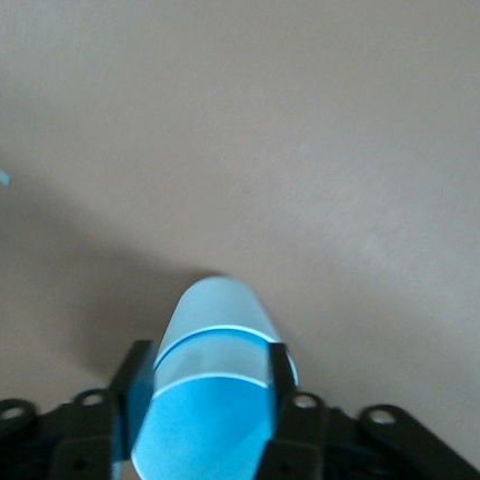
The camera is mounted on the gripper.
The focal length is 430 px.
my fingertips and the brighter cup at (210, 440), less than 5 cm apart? Yes.
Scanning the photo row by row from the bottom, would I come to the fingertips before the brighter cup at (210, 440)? No.
